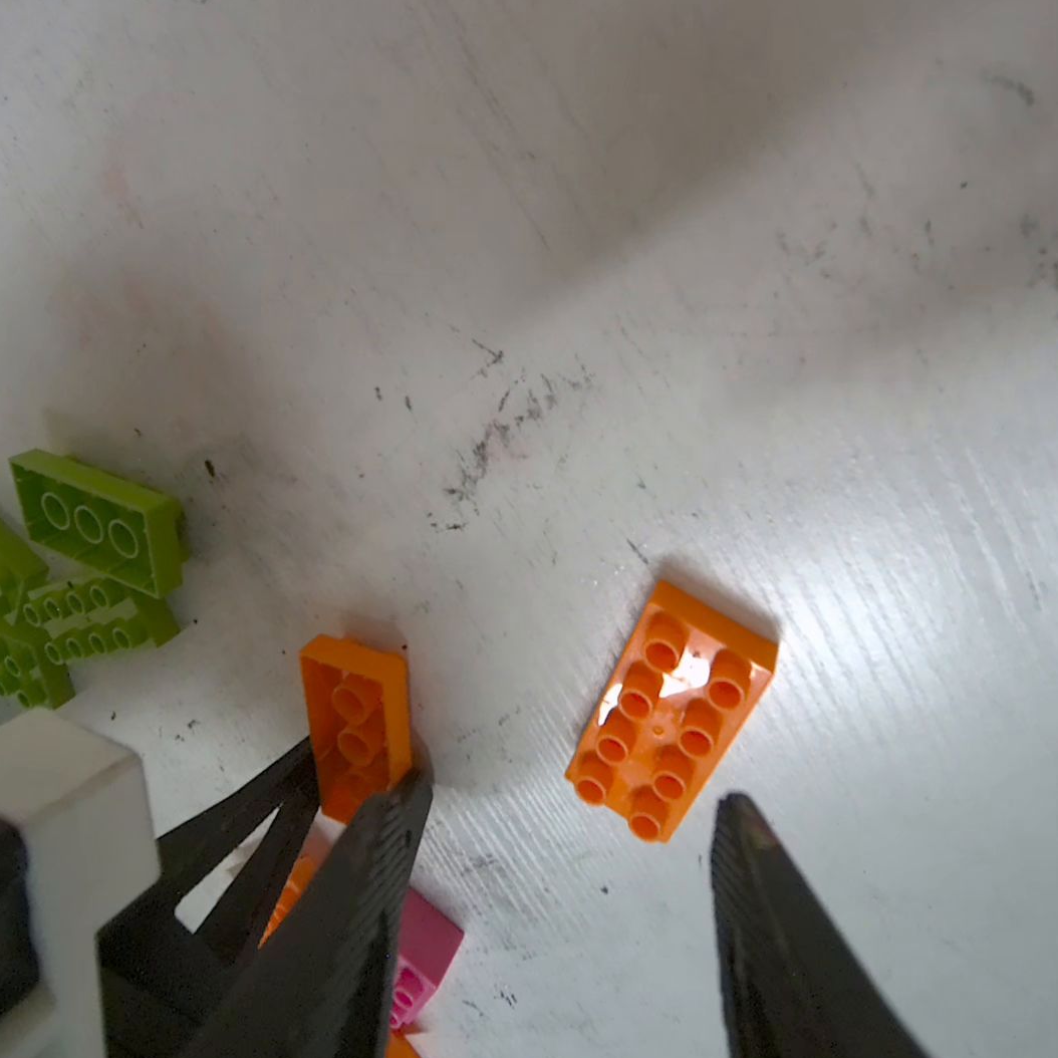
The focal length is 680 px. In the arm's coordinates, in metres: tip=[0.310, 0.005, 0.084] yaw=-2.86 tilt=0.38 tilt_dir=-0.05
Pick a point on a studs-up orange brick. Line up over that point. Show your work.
Studs-up orange brick: pixel (693, 677)
Going straight down, the gripper lands at: (672, 581)
Gap right in the image: about 0.008 m
Gap up in the image: about -0.020 m
Image right, in the arm's axes = (cos(yaw), sin(yaw)) = (cos(-2.86), sin(-2.86)) = (-0.961, -0.278)
Image up, in the arm's axes = (-sin(yaw), cos(yaw)) = (0.278, -0.961)
Move = gap right * image right + gap up * image up = 0.008 * (-0.961, -0.278) + (-0.020) * (0.278, -0.961) = (-0.013, 0.017) m
Goal = tip + move = (0.310, 0.005) + (-0.013, 0.017) = (0.297, 0.022) m
Length of the move = sqrt((-0.013)^2 + 0.017^2) = 0.021 m
Lined up before the move (within 0.02 m)? 0.021 >= 0.02, so no
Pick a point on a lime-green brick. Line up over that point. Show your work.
Lime-green brick: pixel (96, 517)
Going straight down, the gripper lands at: (672, 581)
Gap right in the image: about -0.186 m
Gap up in the image: about -0.012 m (measured in the arm's xy plane; from this camera angle, the point appears above the landing spot)
Image right, in the arm's axes = (cos(yaw), sin(yaw)) = (cos(-2.86), sin(-2.86)) = (-0.961, -0.278)
Image up, in the arm's axes = (-sin(yaw), cos(yaw)) = (0.278, -0.961)
Move = gap right * image right + gap up * image up = -0.186 * (-0.961, -0.278) + (-0.012) * (0.278, -0.961) = (0.175, 0.063) m
Goal = tip + move = (0.310, 0.005) + (0.175, 0.063) = (0.485, 0.068) m
Length of the move = sqrt(0.175^2 + 0.063^2) = 0.186 m
Lined up before the move (within 0.02 m)? 0.186 >= 0.02, so no
